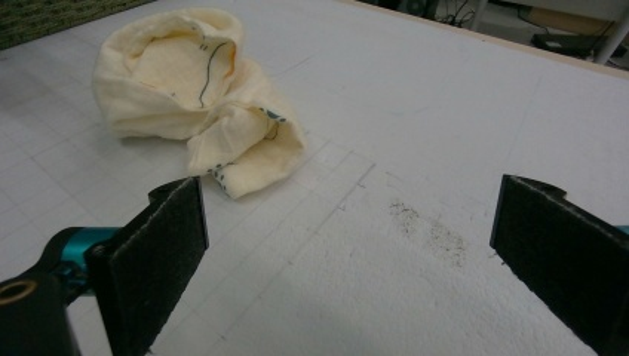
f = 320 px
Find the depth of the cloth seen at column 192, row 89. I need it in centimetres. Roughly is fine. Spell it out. Twenty-two centimetres.
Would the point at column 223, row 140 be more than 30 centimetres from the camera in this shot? No.
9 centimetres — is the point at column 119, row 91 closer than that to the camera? No.
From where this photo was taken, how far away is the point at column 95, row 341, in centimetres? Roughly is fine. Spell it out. Fourteen centimetres.
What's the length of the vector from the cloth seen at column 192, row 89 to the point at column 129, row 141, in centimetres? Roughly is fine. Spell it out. Seven centimetres.
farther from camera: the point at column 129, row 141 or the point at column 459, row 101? The point at column 459, row 101.
